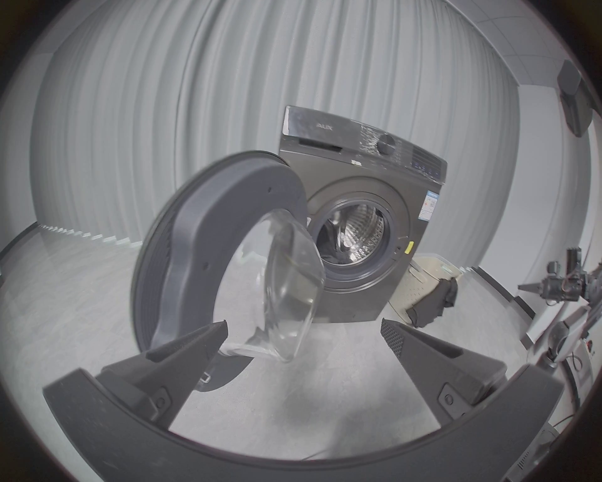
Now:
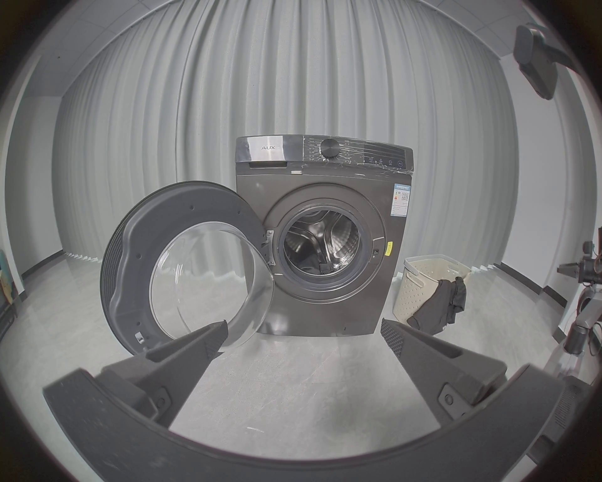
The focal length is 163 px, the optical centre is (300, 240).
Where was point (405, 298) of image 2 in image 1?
[404, 290]
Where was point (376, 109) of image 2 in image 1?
[401, 106]
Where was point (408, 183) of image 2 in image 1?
[438, 192]
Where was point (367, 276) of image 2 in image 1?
[385, 270]
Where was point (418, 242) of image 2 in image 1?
hidden
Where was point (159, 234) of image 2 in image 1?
[234, 227]
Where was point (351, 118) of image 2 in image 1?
[378, 110]
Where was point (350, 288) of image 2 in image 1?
[368, 279]
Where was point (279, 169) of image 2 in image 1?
[331, 154]
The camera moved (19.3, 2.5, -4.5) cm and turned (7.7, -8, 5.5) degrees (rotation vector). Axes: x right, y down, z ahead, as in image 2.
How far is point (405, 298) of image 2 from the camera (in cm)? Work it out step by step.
Match in image 1: (404, 290)
Lens distortion: too large to triangulate
Depth by eye ≈ 74.8 cm
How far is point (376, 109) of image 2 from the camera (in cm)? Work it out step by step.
Match in image 1: (401, 106)
Lens distortion: too large to triangulate
Depth by eye ≈ 84.3 cm
